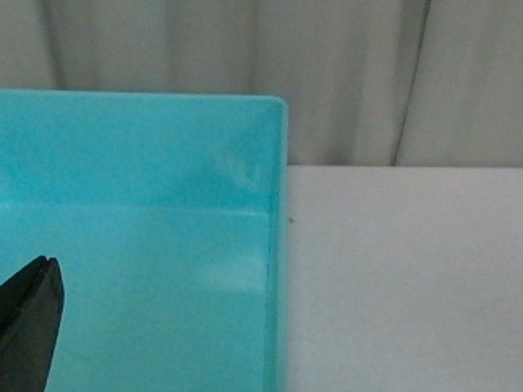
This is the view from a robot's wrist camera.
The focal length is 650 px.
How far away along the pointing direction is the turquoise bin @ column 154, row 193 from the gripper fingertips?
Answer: 33.7 centimeters
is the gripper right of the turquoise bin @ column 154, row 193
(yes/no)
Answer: yes
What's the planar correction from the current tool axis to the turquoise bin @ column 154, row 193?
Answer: 8.6 centimeters left / 23.1 centimeters down
